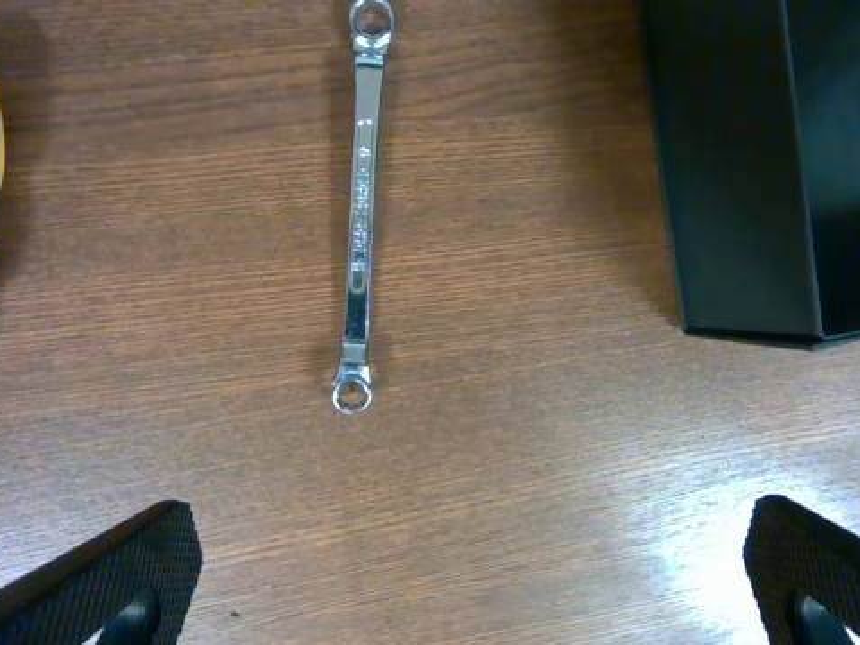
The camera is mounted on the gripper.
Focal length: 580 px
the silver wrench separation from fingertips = 6 inches
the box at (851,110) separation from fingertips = 11 inches
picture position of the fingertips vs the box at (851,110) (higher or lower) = lower
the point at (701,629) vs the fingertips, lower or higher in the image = lower
